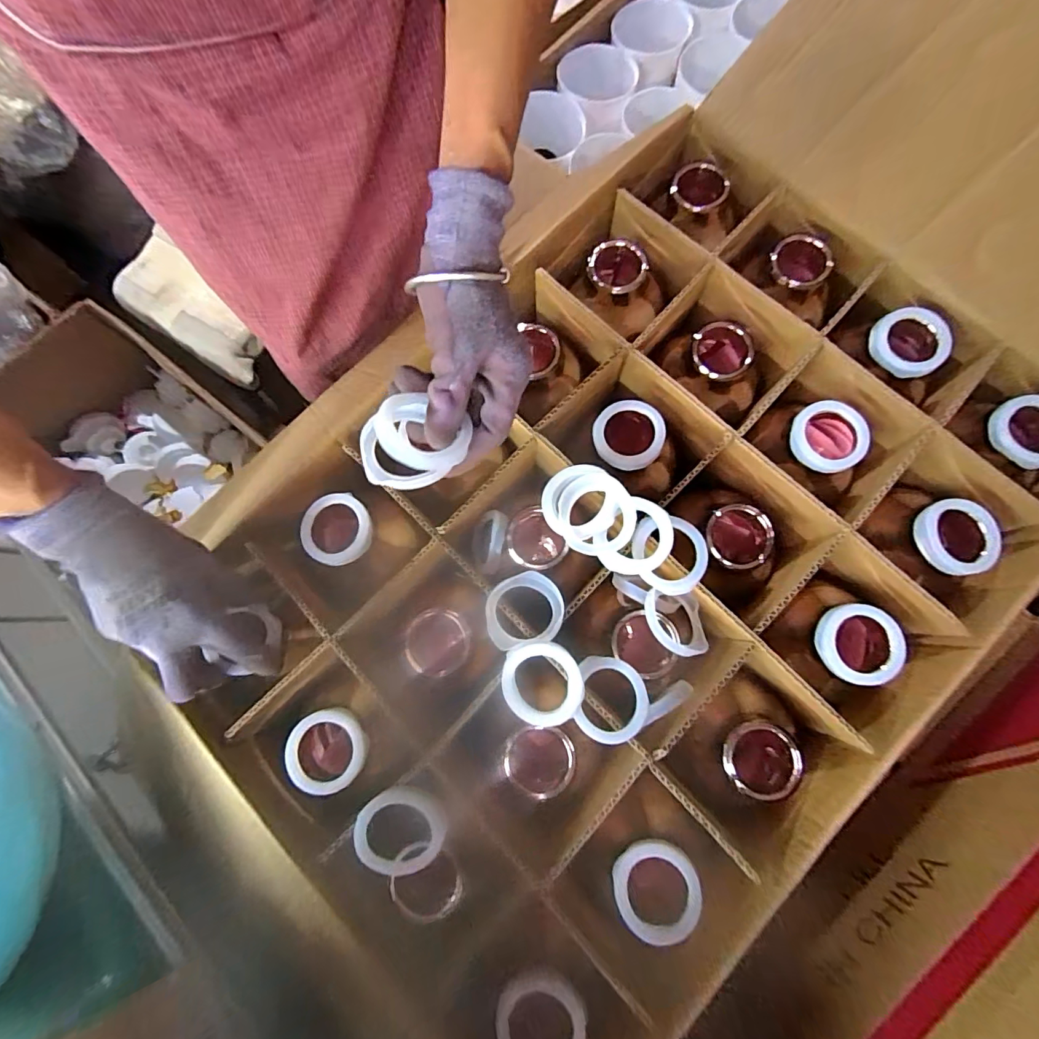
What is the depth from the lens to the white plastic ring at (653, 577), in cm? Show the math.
Edge pixels: (671, 516), (670, 596)
True size across the line of sight ≈ 6.1 cm
Apparent size = sqrt((671 - 670)^2 + (596 - 516)^2) = 80 px
Focal length ≈ 480 px
Depth = focal length * true size / apparent size = 480 * 6.1 / 80 = 36.6 cm
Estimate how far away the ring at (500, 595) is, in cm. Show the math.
Edge pixels: (523, 571), (523, 645)
True size across the line of sight ≈ 5.6 cm
Apparent size = 645 - 571 = 74 px
Depth = focal length * true size / apparent size = 480 * 5.6 / 74 = 36.3 cm
